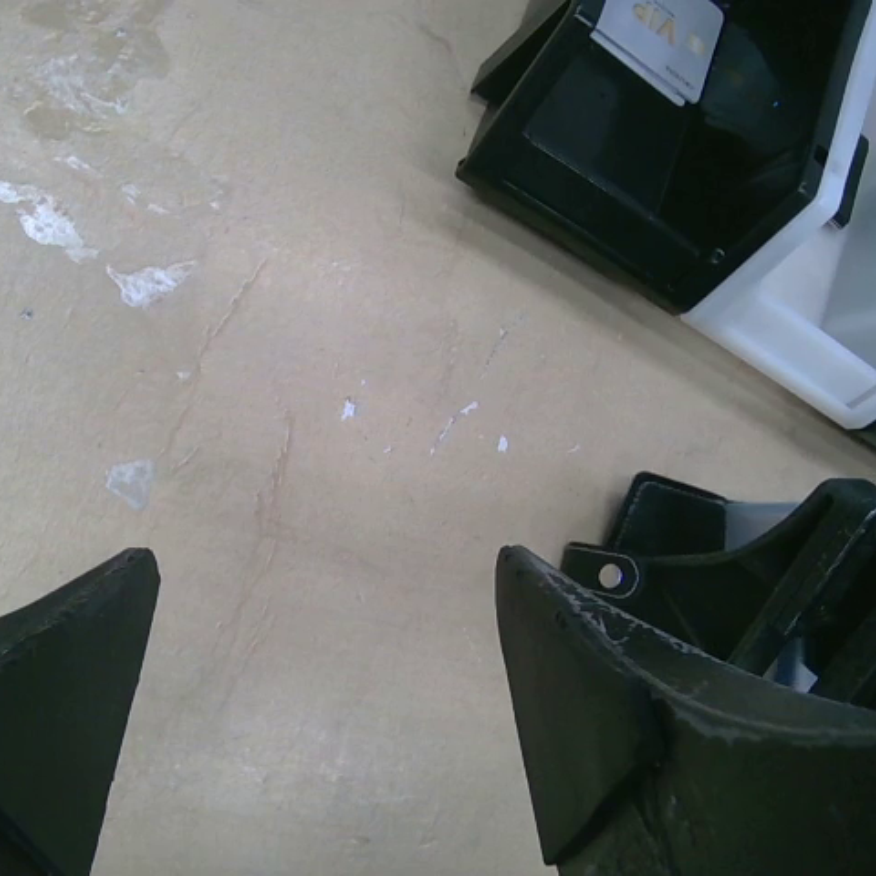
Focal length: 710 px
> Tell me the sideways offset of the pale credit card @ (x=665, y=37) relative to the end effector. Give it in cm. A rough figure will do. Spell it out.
fifteen centimetres to the right
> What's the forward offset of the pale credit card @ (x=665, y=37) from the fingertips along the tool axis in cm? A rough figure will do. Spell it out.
twenty-eight centimetres
